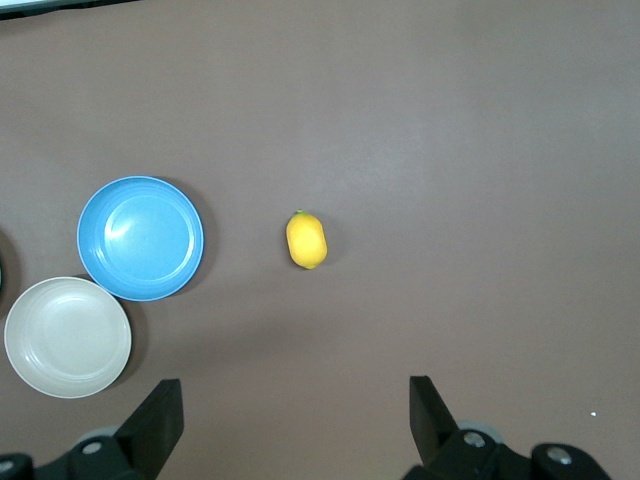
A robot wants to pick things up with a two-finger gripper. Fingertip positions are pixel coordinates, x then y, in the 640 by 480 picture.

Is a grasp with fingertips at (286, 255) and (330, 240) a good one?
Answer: Yes

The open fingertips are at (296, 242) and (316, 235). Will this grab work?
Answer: No

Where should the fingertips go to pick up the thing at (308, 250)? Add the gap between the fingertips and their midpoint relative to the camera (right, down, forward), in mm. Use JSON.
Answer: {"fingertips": [[282, 245], [330, 233]], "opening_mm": 78, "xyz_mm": [-24, -3, 610]}

